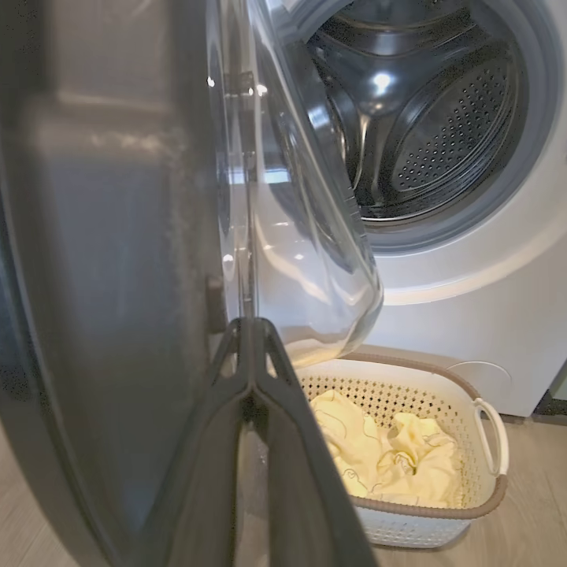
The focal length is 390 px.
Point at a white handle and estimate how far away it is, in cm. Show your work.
Pixel: (483, 406)
Edge pixels: (484, 401), (502, 474)
Span in pixels = √((502 − 484)² + (474 − 401)²) = 75 px
Real span ≈ 9.3 cm
Distance = focal length × real span ÷ span in pixels = 390 × 9.3 ÷ 75 = 48.4 cm
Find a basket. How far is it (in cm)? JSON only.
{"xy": [392, 384], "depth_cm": 60.5}
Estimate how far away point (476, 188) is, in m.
0.47
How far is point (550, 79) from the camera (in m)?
0.38
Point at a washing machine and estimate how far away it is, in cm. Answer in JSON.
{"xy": [508, 194], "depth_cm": 45.3}
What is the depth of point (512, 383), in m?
0.60
